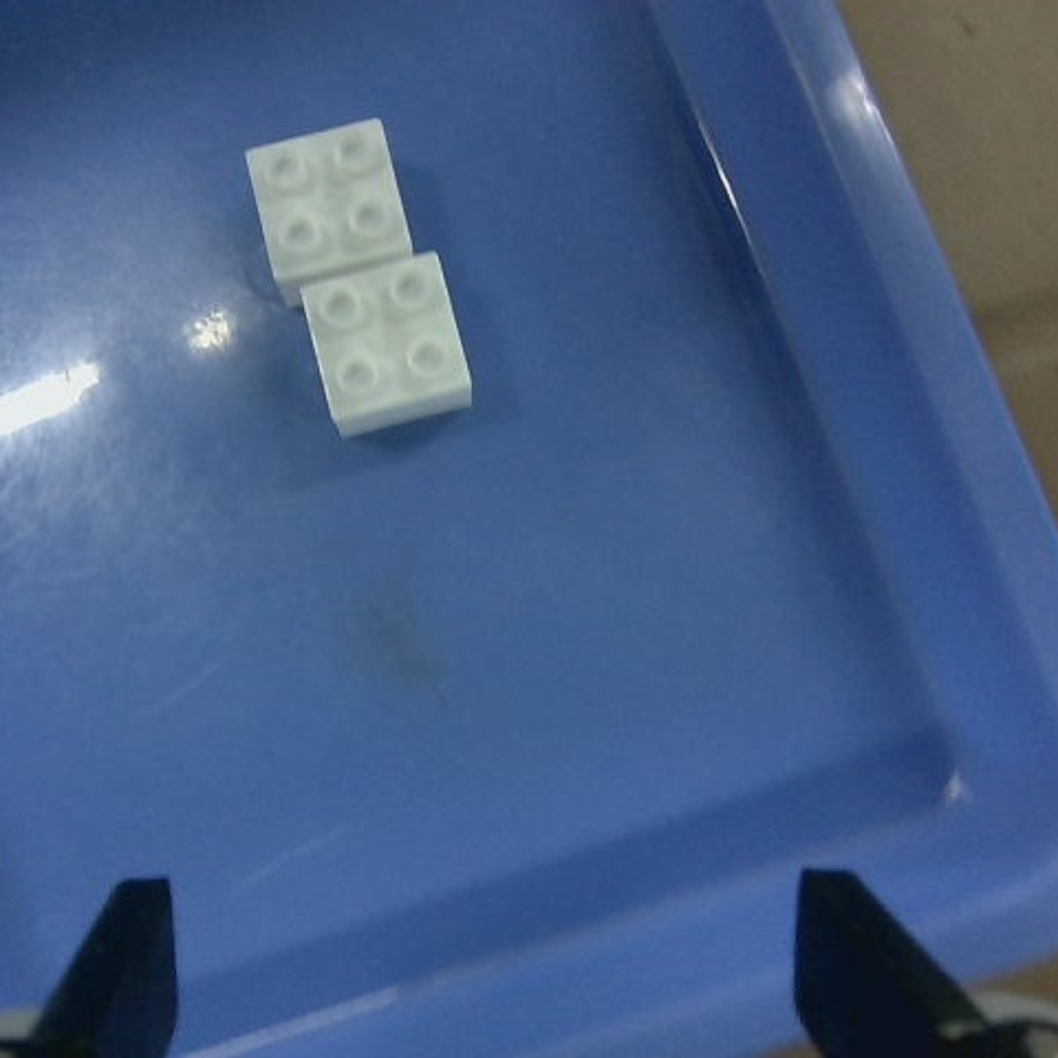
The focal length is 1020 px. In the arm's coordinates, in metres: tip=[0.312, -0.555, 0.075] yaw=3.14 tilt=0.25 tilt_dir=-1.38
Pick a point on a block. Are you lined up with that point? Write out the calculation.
Block: at (322, 186)
Where the gripper would land: (475, 834)
Offset right in the picture ≈ -0.031 m
Offset up in the picture ≈ 0.147 m
Picture right, in the arm's axes = (cos(yaw), sin(yaw)) = (cos(3.14), sin(3.14)) = (-1.000, 0.002)
Picture up, in the arm's axes = (-sin(yaw), cos(yaw)) = (-0.002, -1.000)
Move = offset right × picture right + offset up × picture up = -0.031 × (-1.000, 0.002) + 0.147 × (-0.002, -1.000) = (0.031, -0.147) m
Target = tip + move = (0.312, -0.555) + (0.031, -0.147) = (0.343, -0.702) m
Length of the move = √(0.031² + (-0.147)²) = 0.150 m
Lined up (within 0.02 m)? 0.150 ≥ 0.02, so no
